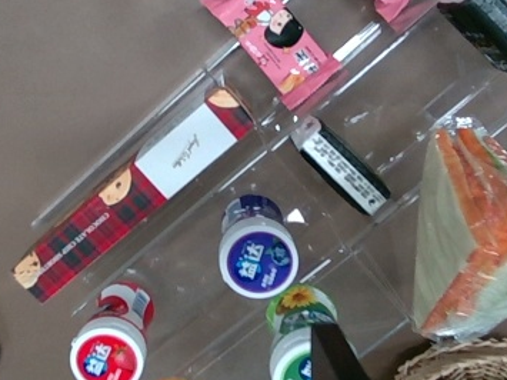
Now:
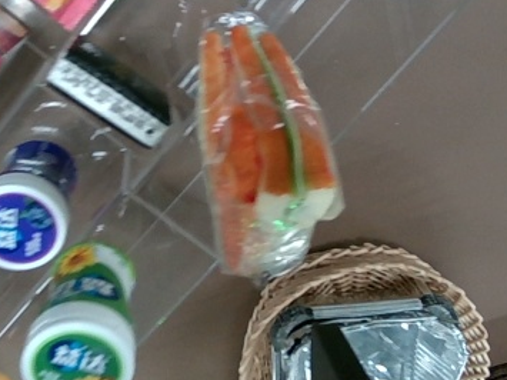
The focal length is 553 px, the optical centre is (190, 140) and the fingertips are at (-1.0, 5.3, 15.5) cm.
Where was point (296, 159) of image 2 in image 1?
out of view
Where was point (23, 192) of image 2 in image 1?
[274, 233]
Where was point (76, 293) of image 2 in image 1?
[314, 321]
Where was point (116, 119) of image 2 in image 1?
[347, 186]
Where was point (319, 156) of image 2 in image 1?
out of view
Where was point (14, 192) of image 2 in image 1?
[267, 231]
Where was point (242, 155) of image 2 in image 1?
[494, 226]
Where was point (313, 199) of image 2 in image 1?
out of view
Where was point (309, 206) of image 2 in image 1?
out of view
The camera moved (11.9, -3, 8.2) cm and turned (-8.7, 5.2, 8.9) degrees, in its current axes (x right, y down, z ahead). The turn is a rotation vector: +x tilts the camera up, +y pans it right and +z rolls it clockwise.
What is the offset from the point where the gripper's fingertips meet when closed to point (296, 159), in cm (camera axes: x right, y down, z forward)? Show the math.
In image 1: out of view, so can't triangulate
Depth ≈ 22.1 cm
Right of the camera = (x - centre x) × depth / focal length = (296 - 190) × 22.1 / 553 = 4.2 cm
Down from the camera = (y - centre y) × depth / focal length = (159 - 140) × 22.1 / 553 = 0.8 cm
Offset = (right, down, depth) - fingertips = (4.2, 0.8, 22.1) - (-1.0, 5.3, 15.5) = (5.2, -4.5, 6.6) cm
Between the fingers? no
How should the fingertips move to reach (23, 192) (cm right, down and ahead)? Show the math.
In image 1: (274, 233)
Lens distortion: small
Corrected for the turn = (274, 233) rotated by (8.7, -5.2, -8.9) degrees = (229, 138)
Parallax in x = 229 - 23 = 206 px
Pixels from centre = 229 - 190 = 39 px
Depth = (focal length × move right - pixels from centre × move ahead) / parallax = (553 × 11.9 - 39 × 8.2) / 206 = (6580.7 - 319.8) / 206 = 6260.9 / 206 = 30.4 cm
Right of the camera = (x - centre x) × depth / focal length = (23 - 190) × 30.4 / 553 = -9.2 cm
Down from the camera = (y - centre y) × depth / focal length = (192 - 140) × 30.4 / 553 = 2.9 cm
Offset = (right, down, depth) - fingertips = (-9.2, 2.9, 30.4) - (-1.0, 5.3, 15.5) = (-8.2, -2.4, 14.9) cm
Between the fingers? no
